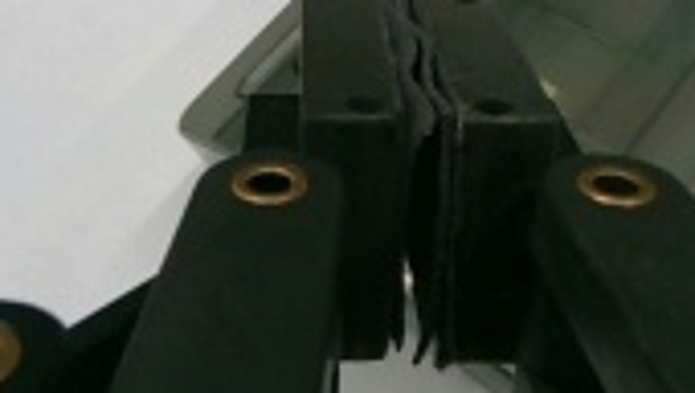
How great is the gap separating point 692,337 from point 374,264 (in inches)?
1.30

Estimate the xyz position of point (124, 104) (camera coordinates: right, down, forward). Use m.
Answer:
(-0.069, -0.029, 0.273)

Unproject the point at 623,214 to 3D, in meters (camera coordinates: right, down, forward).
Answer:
(0.023, 0.001, 0.074)

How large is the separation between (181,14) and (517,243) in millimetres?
219

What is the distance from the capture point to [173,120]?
0.266m

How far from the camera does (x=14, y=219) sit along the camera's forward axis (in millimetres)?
264

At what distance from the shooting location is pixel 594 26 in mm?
237

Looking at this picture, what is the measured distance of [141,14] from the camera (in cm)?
28.9

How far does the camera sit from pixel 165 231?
0.249 metres

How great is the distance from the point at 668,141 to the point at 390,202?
155 millimetres

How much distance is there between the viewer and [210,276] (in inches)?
2.60

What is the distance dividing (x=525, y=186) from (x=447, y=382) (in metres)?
0.135

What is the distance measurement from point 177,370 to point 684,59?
0.633 ft

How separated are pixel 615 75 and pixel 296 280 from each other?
186mm

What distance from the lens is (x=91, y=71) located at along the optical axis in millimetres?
283

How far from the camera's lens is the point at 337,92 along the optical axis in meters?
0.086

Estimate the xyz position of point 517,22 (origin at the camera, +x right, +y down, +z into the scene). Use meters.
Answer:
(0.048, -0.049, 0.249)

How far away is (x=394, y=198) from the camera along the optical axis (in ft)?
0.279
